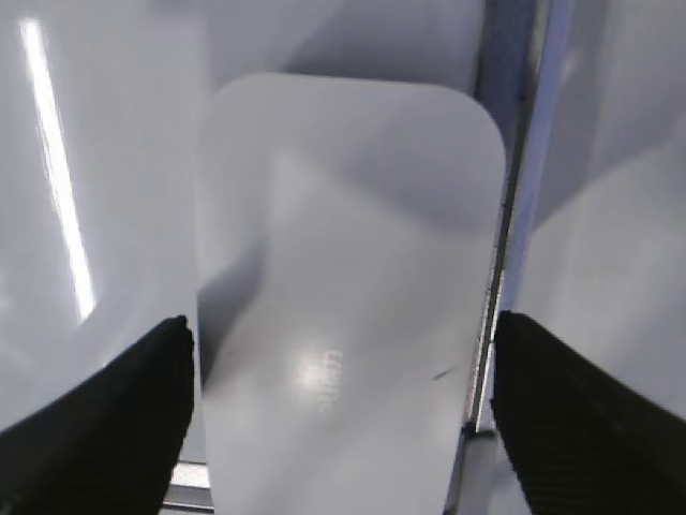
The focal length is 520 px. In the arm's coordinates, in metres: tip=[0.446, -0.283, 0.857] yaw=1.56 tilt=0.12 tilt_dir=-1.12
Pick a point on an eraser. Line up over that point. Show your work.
Eraser: pixel (343, 302)
Where the gripper would land: (340, 347)
Gap right in the image ≈ 0.001 m
Gap up in the image ≈ 0.017 m
Image right, in the arm's axes = (cos(yaw), sin(yaw)) = (cos(1.56), sin(1.56)) = (0.011, 1.000)
Image up, in the arm's axes = (-sin(yaw), cos(yaw)) = (-1.000, 0.011)
Move = gap right × image right + gap up × image up = 0.001 × (0.011, 1.000) + 0.017 × (-1.000, 0.011) = (-0.017, 0.001) m
Target = tip + move = (0.446, -0.283) + (-0.017, 0.001) = (0.429, -0.282) m
Distance to move = √((-0.017)² + 0.001²) = 0.017 m
Already lined up (within 0.02 m)? 0.017 < 0.02, so yes
